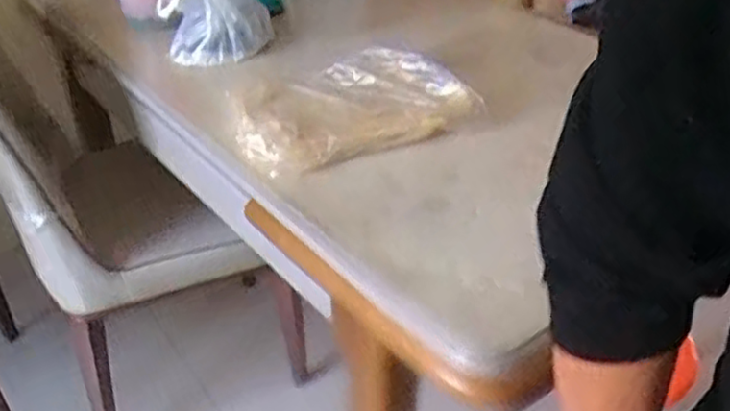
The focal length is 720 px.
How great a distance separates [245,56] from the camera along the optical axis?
1.161m

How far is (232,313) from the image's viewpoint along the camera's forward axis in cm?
178.7

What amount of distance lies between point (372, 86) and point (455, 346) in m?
0.458

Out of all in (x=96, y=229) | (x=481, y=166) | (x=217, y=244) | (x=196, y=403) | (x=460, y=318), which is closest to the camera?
(x=460, y=318)

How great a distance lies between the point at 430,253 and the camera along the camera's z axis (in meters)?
0.747

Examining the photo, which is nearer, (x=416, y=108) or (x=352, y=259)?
(x=352, y=259)

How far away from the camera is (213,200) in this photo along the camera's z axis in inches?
47.65

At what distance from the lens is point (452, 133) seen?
0.927m

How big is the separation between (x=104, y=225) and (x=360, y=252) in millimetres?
955

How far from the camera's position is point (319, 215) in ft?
2.620

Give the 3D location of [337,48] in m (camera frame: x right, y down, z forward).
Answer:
(-0.050, -0.287, 1.321)

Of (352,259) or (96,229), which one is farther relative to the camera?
(96,229)

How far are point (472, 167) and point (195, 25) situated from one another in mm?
569

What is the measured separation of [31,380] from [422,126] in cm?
133.3

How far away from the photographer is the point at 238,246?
50.62 inches

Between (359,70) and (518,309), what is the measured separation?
462 mm

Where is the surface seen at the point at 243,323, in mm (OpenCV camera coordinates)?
(-303, 293, 1802)

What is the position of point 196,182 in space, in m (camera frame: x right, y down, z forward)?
(-0.278, -0.037, 1.191)

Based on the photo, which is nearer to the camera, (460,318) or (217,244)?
(460,318)

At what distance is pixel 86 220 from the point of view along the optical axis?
1.489m

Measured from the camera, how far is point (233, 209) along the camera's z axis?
1198mm

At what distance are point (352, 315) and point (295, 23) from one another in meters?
0.655

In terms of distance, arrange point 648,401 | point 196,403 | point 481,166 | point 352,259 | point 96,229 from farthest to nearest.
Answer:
point 196,403 > point 96,229 > point 481,166 > point 352,259 > point 648,401
